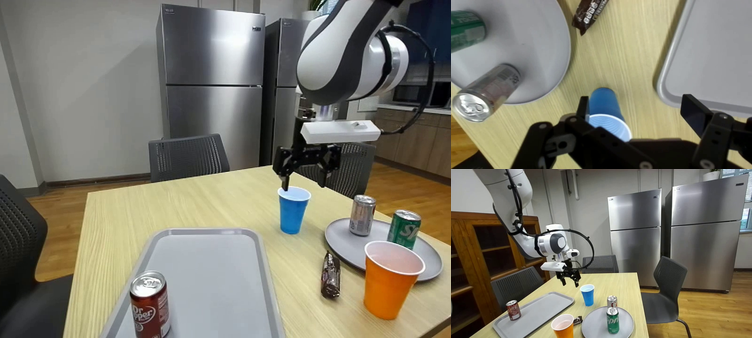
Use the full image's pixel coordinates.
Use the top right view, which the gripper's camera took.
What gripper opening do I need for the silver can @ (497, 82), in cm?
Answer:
Approximately 5.6 centimeters
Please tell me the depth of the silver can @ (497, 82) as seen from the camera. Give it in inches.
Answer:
Approximately 11.0 inches
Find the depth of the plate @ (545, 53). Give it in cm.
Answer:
Approximately 32.3 centimeters
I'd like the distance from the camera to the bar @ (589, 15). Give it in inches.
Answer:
Approximately 10.5 inches
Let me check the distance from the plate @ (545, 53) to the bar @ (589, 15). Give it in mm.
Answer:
Approximately 116 millimeters
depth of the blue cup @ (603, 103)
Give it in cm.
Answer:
Approximately 28.4 centimeters
